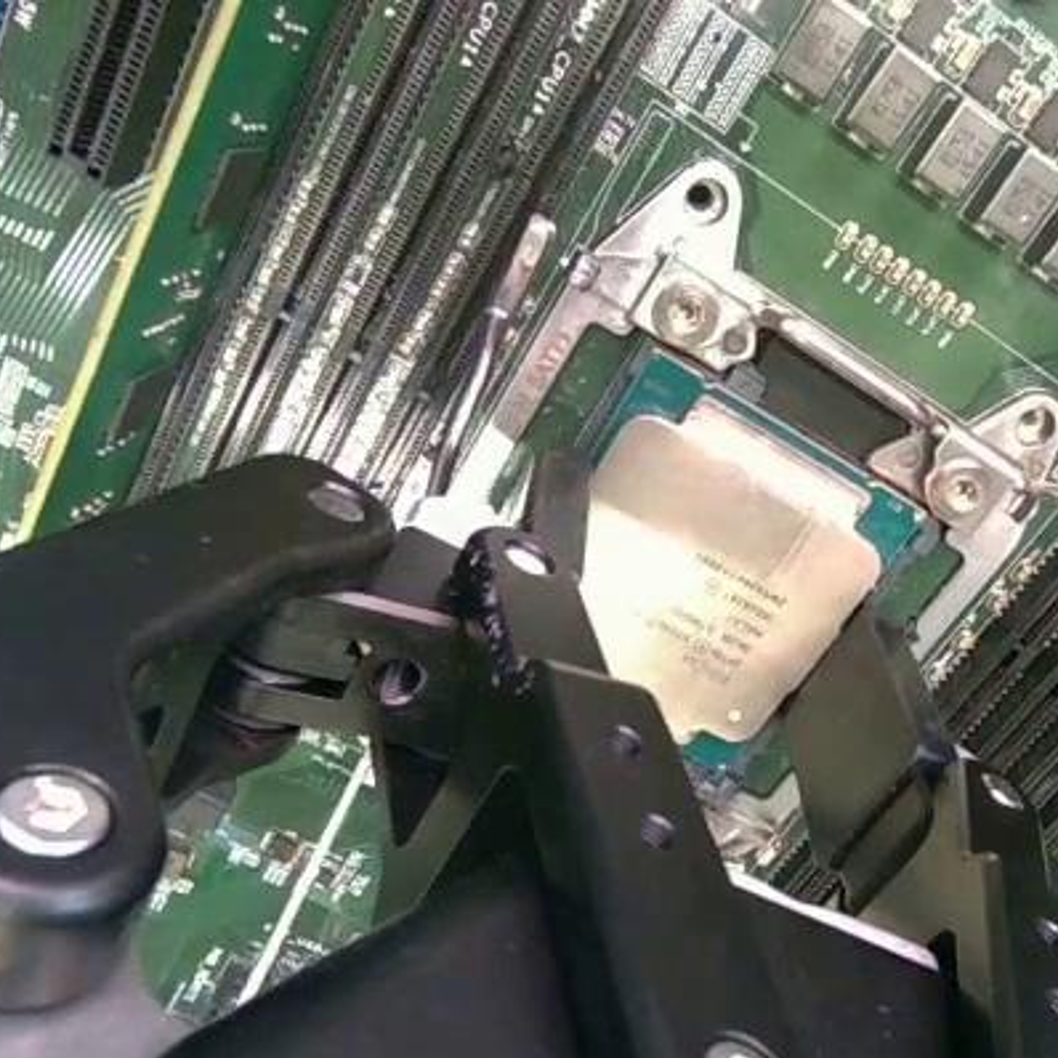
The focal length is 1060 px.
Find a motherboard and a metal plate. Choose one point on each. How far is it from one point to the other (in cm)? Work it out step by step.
Motherboard: at (721, 251), depth ≈ 13.8 cm
Metal plate: at (732, 564), depth ≈ 15.1 cm
Offset in the image plane ≈ 4.1 cm
Depth offset = 15.1 − 13.8 = 1.3 cm
Straight-line distance = √(offset in the image plane² + depth offset²) = √(4.1² + 1.3²) = 4.3 cm
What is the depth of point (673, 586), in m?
0.15
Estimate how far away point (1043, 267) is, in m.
0.14
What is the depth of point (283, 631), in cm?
10.0
